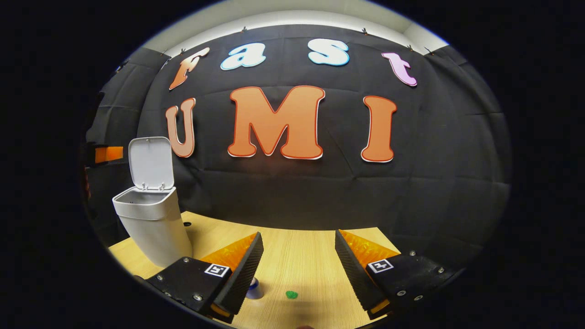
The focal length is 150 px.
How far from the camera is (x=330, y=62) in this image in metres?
0.437

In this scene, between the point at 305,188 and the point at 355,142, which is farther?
the point at 305,188

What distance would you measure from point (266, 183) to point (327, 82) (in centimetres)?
50.8

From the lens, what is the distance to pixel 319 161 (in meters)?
0.529

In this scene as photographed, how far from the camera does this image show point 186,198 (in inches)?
25.12

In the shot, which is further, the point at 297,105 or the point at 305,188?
the point at 305,188

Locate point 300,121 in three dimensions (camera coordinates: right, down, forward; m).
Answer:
(0.029, -0.191, 0.492)

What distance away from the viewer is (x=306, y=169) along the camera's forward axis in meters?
0.541

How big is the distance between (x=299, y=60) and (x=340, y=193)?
655 millimetres

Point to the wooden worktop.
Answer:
[302,261]

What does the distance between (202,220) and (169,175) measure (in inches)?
14.97

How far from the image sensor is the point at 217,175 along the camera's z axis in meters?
0.579

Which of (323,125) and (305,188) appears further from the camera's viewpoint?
(305,188)

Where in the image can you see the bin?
(153, 228)

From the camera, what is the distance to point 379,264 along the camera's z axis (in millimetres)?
62

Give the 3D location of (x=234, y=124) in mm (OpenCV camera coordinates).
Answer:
(-231, -200, 518)

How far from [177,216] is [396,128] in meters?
0.878

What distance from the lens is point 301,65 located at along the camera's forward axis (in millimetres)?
450

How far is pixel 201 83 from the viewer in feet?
1.594
